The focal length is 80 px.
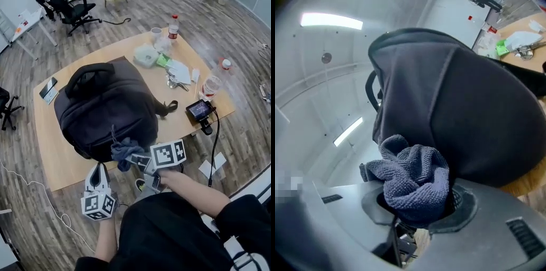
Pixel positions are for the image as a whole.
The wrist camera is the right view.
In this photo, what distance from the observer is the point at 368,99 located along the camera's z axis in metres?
3.17

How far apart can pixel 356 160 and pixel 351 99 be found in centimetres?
232.0

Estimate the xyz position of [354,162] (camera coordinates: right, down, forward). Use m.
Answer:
(-2.262, 1.084, 2.861)

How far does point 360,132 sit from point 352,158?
119.6cm

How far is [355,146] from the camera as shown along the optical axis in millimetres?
3194

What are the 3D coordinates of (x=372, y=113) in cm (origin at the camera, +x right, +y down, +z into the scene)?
(-188.8, -110.0, 377.3)

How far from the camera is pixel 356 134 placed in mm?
3201

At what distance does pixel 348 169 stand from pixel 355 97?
266.6 cm

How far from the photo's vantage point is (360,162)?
2.97 m

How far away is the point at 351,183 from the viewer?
2.37 metres

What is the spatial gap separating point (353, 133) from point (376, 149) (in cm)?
122.3

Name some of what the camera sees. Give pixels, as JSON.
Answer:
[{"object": "cloth", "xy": [411, 177]}]

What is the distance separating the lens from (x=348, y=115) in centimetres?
254.5

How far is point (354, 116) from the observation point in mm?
2820

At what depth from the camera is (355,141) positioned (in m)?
3.23
